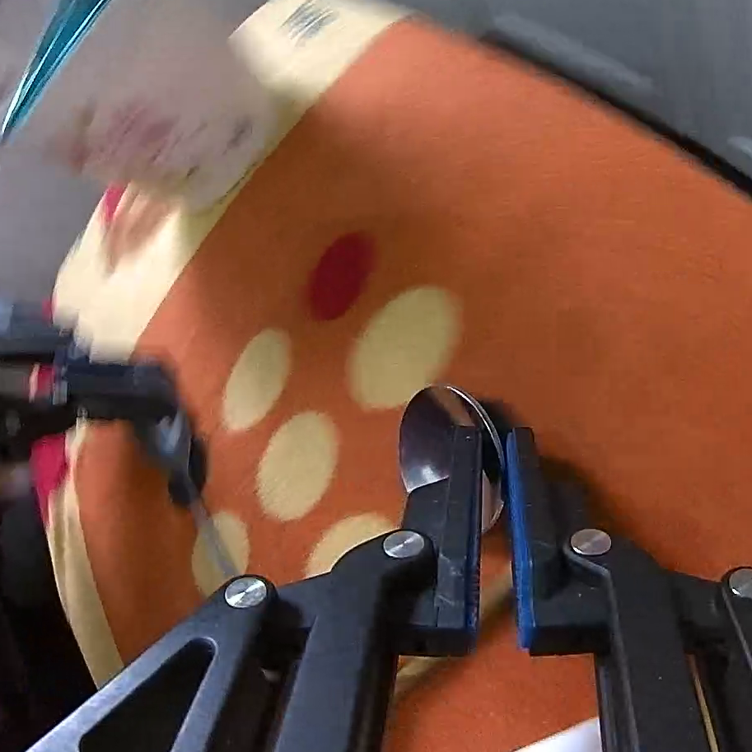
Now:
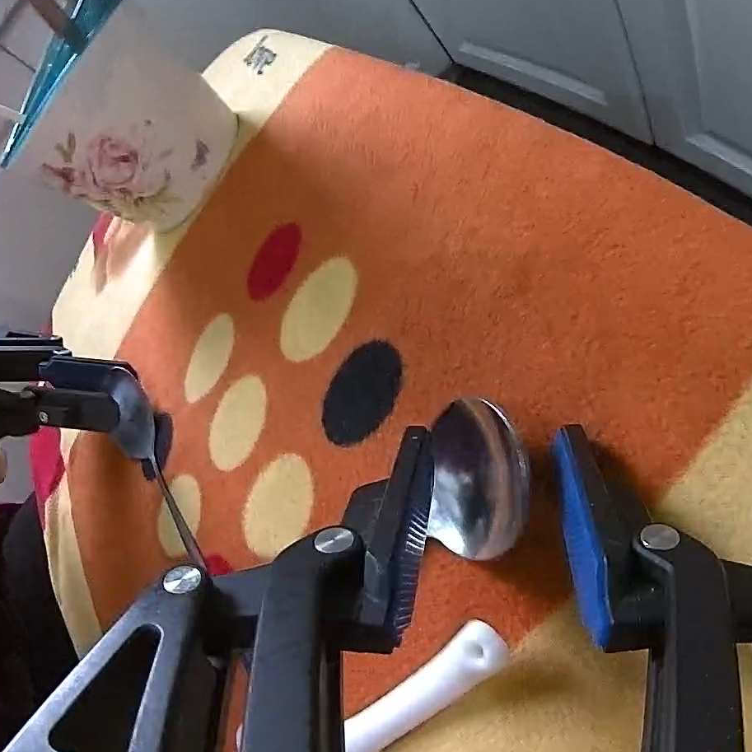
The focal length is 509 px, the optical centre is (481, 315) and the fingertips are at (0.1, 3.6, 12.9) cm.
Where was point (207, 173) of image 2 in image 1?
[248, 150]
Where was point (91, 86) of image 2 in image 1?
[120, 39]
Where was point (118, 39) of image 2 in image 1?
out of view
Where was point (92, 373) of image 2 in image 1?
[116, 382]
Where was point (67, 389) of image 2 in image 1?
[94, 396]
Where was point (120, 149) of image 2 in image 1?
[150, 118]
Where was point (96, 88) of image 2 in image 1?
[125, 43]
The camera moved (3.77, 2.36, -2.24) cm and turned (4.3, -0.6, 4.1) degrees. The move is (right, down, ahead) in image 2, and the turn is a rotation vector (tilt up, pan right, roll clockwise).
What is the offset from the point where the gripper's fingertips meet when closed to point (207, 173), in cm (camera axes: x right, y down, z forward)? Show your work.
Same point in image 1: (248, 150)
Lens distortion: too large to triangulate
Estimated depth ≈ 24.6 cm
Right of the camera ≈ -15.3 cm
Down from the camera ≈ -8.0 cm
Offset = (right, down, depth) − fingertips = (-15.3, -8.0, 24.6) − (0.1, 3.6, 12.9) = (-15.4, -11.6, 11.7) cm
Between the fingers? no
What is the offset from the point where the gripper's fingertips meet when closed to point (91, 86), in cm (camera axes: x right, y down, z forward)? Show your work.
Same point in image 1: (120, 39)
Lens distortion: too large to triangulate
Estimated depth ≈ 16.6 cm
Right of the camera ≈ -18.1 cm
Down from the camera ≈ -10.7 cm
Offset = (right, down, depth) − fingertips = (-18.1, -10.7, 16.6) − (0.1, 3.6, 12.9) = (-18.2, -14.3, 3.7) cm
Between the fingers? no
